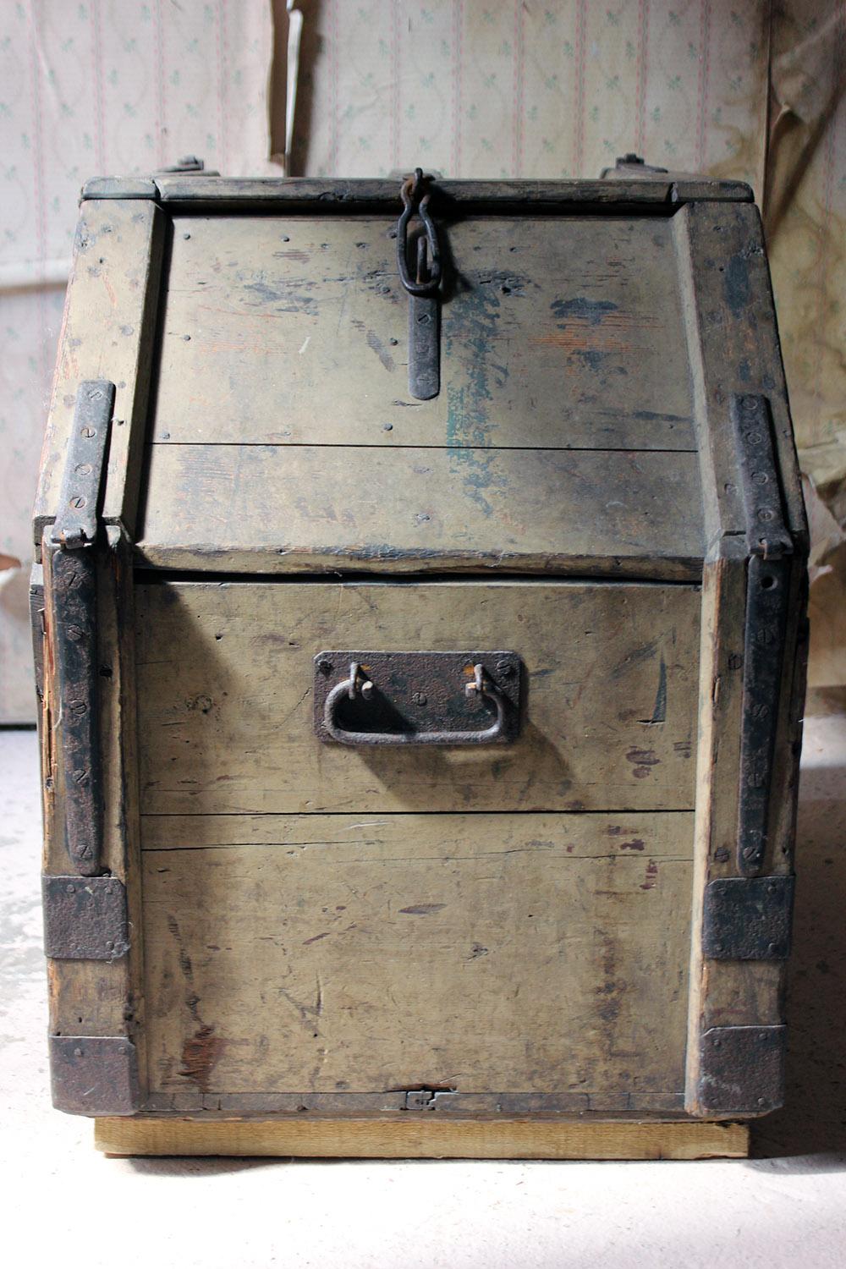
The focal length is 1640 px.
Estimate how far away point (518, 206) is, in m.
1.16
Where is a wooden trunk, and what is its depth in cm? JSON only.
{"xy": [321, 710], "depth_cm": 106.0}
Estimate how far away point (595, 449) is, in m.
1.09
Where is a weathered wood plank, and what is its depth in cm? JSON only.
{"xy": [424, 1139], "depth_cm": 113.3}
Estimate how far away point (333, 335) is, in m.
1.12
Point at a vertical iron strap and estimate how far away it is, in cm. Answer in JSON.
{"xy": [79, 623], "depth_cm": 102.7}
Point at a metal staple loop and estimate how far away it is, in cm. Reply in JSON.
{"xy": [425, 244], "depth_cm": 114.1}
